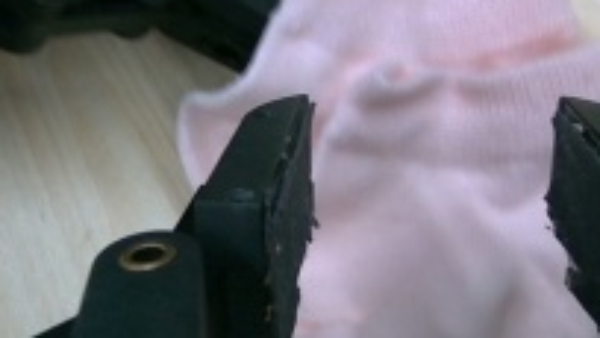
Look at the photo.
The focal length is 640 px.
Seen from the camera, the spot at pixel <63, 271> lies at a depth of 16 cm.
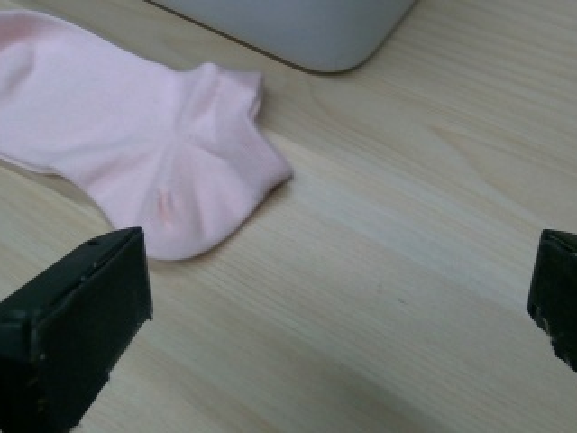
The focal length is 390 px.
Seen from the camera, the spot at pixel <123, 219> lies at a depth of 17 cm.
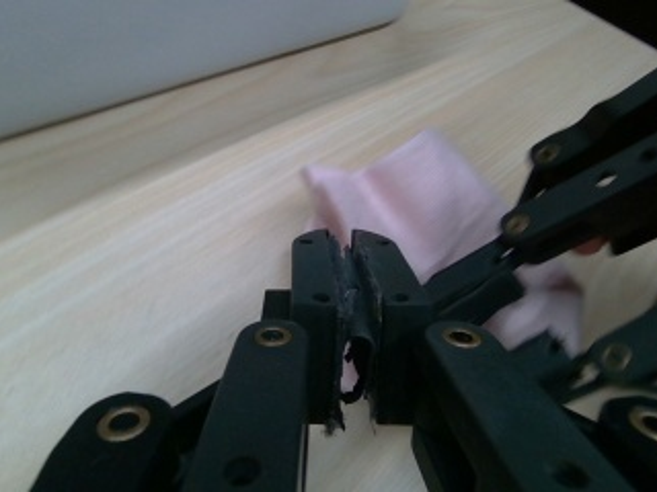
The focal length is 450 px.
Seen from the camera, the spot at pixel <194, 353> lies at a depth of 13 cm.
